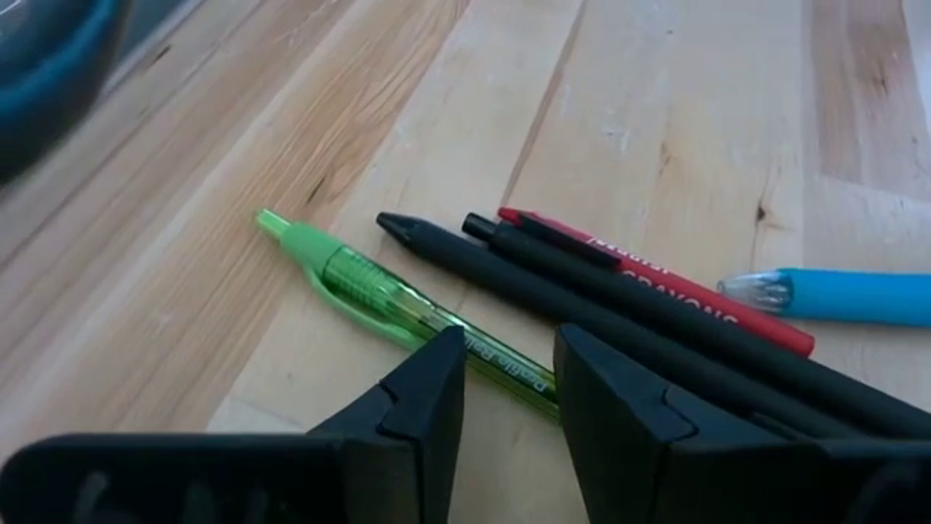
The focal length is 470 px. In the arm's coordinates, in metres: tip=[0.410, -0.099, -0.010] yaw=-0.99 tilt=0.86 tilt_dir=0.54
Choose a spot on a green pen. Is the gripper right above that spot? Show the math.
Green pen: at (381, 296)
Spot straight below the gripper: (511, 352)
Gap right in the image ≈ -0.032 m
Gap up in the image ≈ 0.014 m
Image right, in the arm's axes = (cos(yaw), sin(yaw)) = (cos(-0.99), sin(-0.99)) = (0.549, -0.836)
Image up, in the arm's axes = (-sin(yaw), cos(yaw)) = (0.836, 0.549)
Move = gap right × image right + gap up × image up = -0.032 × (0.549, -0.836) + 0.014 × (0.836, 0.549) = (-0.006, 0.034) m
New position = tip + move = (0.410, -0.099) + (-0.006, 0.034) = (0.404, -0.065) m
Length of the move = √((-0.006)² + 0.034²) = 0.035 m
Lined up (within 0.02 m)? 0.035 ≥ 0.02, so no
